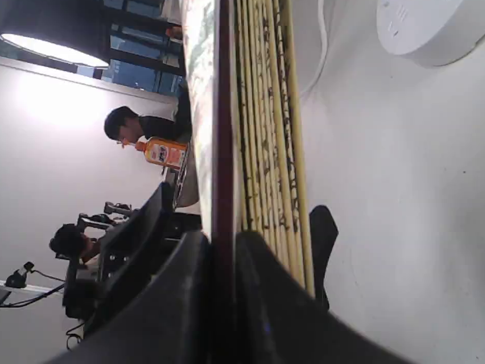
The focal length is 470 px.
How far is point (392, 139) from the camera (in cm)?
39.8
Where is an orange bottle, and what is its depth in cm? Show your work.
Position in the image: (165, 151)
Edge pixels: (156, 164), (162, 139)
Apparent size = √((162 - 156)² + (164 - 139)²) = 26 px
True size ≈ 10.0 cm
Depth = focal length · true size / apparent size = 470 · 10.0 / 26 = 180.8 cm
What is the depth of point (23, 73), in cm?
350.4
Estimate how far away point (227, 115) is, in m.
0.125
